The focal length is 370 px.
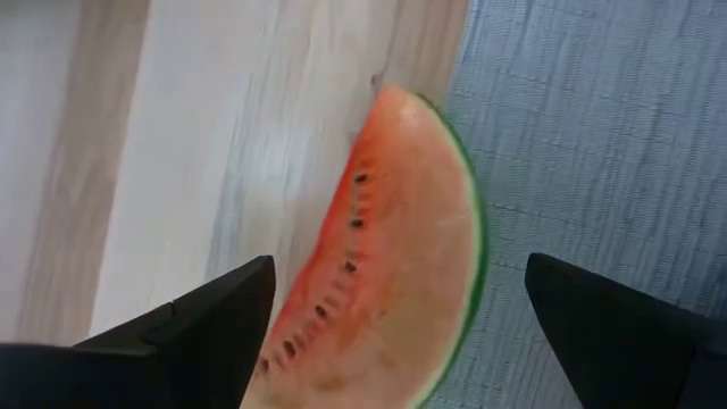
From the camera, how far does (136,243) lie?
156 mm

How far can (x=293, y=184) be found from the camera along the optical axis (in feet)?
0.511

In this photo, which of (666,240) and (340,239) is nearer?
(340,239)

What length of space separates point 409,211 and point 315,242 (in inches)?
1.98

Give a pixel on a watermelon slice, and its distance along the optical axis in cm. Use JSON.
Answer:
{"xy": [391, 261], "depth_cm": 12.7}

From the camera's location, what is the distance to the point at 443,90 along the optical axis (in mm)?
155

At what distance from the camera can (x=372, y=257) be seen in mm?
129

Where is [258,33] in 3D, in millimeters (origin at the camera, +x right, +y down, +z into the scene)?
(-45, -72, 151)

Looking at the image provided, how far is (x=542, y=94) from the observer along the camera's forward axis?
15.6 centimetres

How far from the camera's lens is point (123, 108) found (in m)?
0.152

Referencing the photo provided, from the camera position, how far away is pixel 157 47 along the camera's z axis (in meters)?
0.150

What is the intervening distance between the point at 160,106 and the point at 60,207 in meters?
0.061

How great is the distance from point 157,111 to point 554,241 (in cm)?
17.8

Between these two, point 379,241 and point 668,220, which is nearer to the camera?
point 379,241

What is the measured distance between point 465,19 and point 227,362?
152 millimetres

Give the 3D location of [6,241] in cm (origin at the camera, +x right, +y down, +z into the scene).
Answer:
(-15.3, 1.4, 15.4)

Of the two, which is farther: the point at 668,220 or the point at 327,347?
the point at 668,220

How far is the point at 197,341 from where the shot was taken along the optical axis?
0.221 feet
